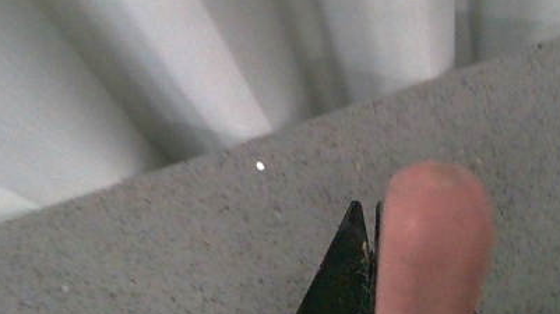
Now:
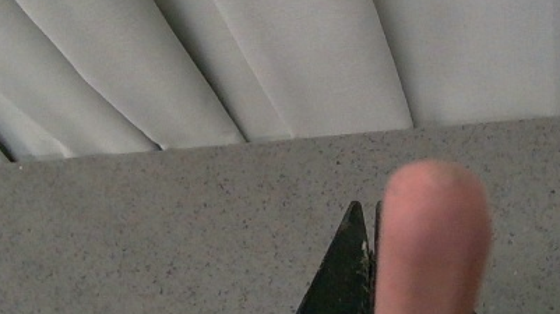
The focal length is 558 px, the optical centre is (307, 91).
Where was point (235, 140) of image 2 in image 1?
out of view
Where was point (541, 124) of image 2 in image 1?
[20, 224]
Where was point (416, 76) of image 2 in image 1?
out of view
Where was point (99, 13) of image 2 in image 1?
out of view
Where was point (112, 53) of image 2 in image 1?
out of view
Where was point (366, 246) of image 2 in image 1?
on the gripper
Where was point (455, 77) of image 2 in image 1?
out of view
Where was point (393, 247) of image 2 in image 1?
on the gripper
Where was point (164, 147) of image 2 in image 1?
out of view
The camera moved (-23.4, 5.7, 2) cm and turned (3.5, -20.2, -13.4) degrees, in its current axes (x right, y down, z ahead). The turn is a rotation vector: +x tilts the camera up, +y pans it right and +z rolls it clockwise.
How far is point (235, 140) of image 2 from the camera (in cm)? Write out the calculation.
Match in image 1: out of view, so can't triangulate
Estimated depth ≈ 47.3 cm
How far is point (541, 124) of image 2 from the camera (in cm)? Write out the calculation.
Match in image 1: (20, 224)
Lens distortion: small
Without the rotation = (20, 224) rotated by (-3.5, 20.2, 13.4) degrees = (211, 201)
Disparity in x = 211 − 541 = -330 px
Pixels from centre = 211 − 307 = -96 px
Depth = (focal length × move right − pixels from centre × move ahead) ÷ disparity = (558 × (-23.4) − (-96) × 2) ÷ (-330) = (-13057.2 − (-192)) ÷ (-330) = -12865.2 ÷ (-330) = 39.0 cm
